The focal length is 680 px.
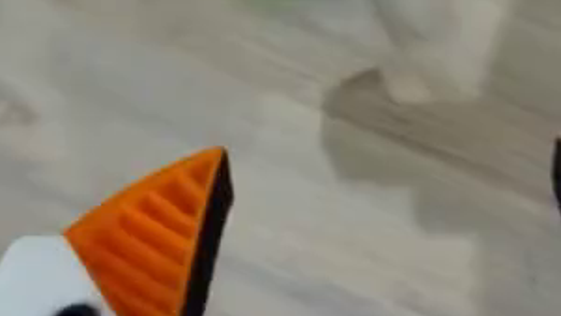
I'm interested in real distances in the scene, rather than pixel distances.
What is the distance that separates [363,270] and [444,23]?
0.491 ft

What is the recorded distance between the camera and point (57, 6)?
15.88 inches

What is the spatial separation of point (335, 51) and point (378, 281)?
0.136m

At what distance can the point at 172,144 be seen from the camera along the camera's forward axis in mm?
408

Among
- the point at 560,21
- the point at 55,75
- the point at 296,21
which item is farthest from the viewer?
the point at 55,75

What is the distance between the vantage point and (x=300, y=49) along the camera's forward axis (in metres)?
0.378

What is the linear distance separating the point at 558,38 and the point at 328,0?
0.126 m

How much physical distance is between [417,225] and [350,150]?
0.058 meters

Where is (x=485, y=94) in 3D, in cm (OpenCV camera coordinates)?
(11.2, -3.5, 36.1)

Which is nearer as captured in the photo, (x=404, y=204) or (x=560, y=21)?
(x=560, y=21)

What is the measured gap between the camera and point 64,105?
41.7 centimetres

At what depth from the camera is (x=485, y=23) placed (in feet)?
1.157

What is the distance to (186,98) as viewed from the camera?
40.0cm

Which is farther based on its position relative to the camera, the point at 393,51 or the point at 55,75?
the point at 55,75

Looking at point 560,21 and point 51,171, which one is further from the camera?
point 51,171

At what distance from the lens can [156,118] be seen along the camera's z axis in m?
0.406

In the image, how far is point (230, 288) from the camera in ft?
1.382

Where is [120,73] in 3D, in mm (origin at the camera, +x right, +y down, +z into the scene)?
(-89, -48, 405)

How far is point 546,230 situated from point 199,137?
0.205m

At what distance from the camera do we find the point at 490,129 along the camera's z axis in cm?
36.5

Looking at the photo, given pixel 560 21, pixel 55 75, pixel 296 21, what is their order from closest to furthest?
pixel 560 21 → pixel 296 21 → pixel 55 75

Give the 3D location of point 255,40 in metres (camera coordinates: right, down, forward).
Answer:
(-0.013, -0.066, 0.383)

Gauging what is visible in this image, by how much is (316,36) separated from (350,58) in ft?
0.073
